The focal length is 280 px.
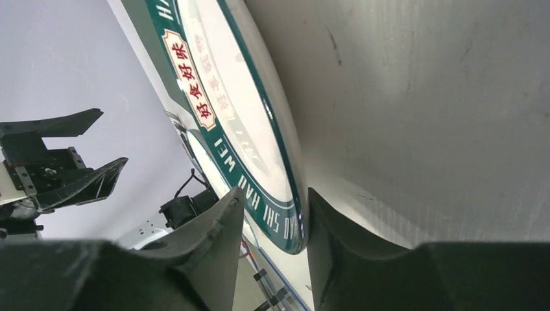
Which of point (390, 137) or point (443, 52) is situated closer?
point (443, 52)

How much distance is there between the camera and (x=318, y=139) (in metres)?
0.164

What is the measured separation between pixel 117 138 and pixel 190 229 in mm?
909

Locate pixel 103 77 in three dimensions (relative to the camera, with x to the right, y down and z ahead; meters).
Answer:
(-0.485, -0.227, 0.782)

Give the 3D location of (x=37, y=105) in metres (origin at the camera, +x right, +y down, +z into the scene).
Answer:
(-0.627, -0.139, 0.730)

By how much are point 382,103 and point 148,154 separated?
0.950m

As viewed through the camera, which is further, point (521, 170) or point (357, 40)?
point (357, 40)

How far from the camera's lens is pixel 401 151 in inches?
4.35

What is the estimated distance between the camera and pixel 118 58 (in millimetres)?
783

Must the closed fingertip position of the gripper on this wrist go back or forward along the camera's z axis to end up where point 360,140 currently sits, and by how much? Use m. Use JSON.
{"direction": "back", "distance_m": 0.019}

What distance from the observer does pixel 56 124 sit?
418 millimetres

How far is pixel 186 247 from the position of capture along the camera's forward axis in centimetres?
6.9

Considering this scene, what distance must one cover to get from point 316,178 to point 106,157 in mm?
871

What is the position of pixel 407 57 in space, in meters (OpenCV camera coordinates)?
(0.041, -0.031, 0.087)

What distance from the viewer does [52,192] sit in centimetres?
37.2

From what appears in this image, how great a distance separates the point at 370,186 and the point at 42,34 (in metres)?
0.873

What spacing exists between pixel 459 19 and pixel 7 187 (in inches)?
19.31

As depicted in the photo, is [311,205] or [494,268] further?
[311,205]

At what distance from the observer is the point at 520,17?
0.194 ft

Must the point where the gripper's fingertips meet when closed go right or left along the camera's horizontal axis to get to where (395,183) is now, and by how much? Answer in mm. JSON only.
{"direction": "right", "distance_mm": 54}

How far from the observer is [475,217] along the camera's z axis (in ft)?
0.312

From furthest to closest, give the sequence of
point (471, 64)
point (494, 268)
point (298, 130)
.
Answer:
point (298, 130) > point (471, 64) > point (494, 268)

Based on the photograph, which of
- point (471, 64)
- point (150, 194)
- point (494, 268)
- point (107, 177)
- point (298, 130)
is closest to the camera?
point (494, 268)

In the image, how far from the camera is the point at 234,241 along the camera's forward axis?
4.44 inches

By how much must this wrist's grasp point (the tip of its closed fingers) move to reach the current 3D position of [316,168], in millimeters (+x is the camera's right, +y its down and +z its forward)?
(29, -11, 38)

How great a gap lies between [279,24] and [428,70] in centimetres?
8.0

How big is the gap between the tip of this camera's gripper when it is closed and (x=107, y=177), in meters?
0.375
